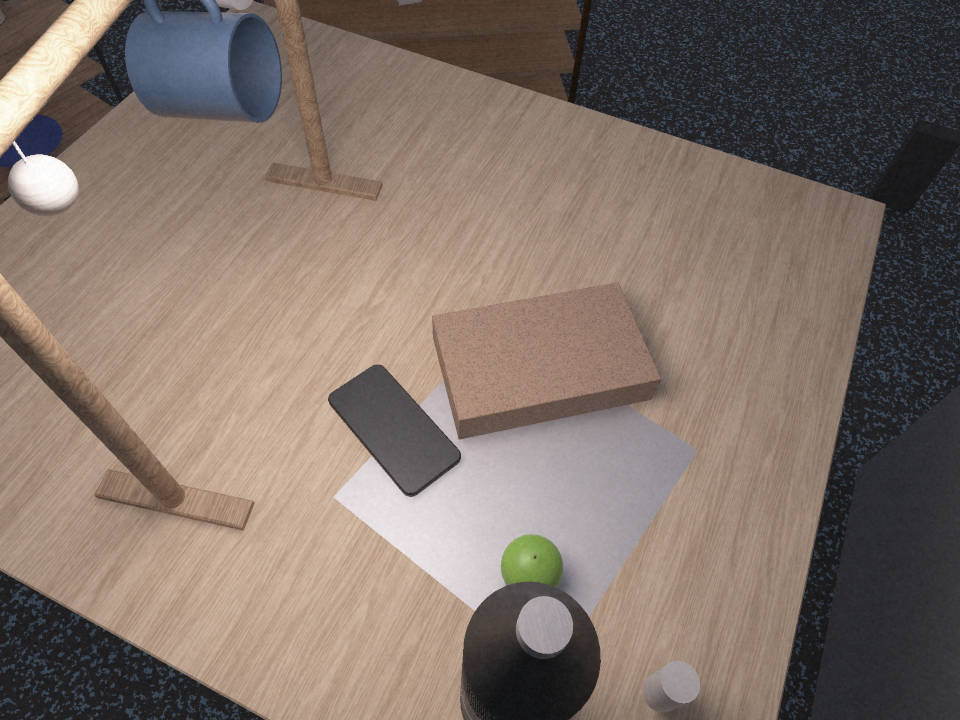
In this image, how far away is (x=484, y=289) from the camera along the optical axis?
900 mm

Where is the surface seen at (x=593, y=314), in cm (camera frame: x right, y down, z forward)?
(13.2, -5.3, 82.5)

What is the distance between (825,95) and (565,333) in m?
1.895

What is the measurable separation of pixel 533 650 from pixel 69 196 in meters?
0.407

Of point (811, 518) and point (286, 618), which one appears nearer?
point (286, 618)

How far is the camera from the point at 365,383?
0.811m

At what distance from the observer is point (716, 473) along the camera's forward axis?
0.774 metres

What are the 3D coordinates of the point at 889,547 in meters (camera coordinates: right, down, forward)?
(0.714, 0.327, 1.232)

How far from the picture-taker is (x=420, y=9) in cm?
190.5

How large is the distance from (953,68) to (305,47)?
7.820 feet

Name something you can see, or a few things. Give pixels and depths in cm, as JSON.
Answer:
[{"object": "box", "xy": [542, 359], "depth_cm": 78.9}, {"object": "bottle", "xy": [528, 656], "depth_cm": 39.4}]

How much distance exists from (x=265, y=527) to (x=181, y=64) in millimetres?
441

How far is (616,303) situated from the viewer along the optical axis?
32.86 inches

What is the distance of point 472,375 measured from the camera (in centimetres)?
77.5

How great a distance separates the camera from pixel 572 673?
41.4 centimetres

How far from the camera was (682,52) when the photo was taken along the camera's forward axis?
231.2 cm

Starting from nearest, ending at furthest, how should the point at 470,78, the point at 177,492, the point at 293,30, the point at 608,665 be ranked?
the point at 608,665 → the point at 177,492 → the point at 293,30 → the point at 470,78

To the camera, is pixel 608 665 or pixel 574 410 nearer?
pixel 608 665
